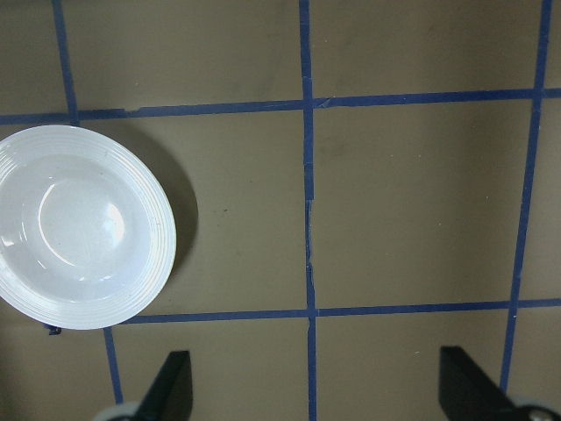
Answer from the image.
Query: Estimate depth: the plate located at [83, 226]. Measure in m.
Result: 0.447m
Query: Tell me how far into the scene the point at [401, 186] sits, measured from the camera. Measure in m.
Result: 0.444m
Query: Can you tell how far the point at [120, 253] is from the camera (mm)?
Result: 452mm
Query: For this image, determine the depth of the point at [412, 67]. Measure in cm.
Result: 41.3cm
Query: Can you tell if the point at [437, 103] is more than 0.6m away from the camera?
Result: no
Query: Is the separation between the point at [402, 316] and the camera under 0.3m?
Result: no
